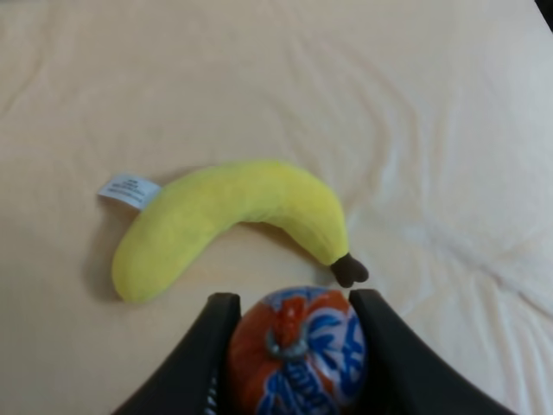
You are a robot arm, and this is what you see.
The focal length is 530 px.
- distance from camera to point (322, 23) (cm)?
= 48.0
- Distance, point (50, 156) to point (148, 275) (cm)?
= 10.5
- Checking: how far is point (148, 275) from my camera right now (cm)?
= 30.5
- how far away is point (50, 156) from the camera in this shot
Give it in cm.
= 33.7
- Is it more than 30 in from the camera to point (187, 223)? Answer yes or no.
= No.
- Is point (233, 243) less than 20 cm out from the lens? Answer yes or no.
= No.
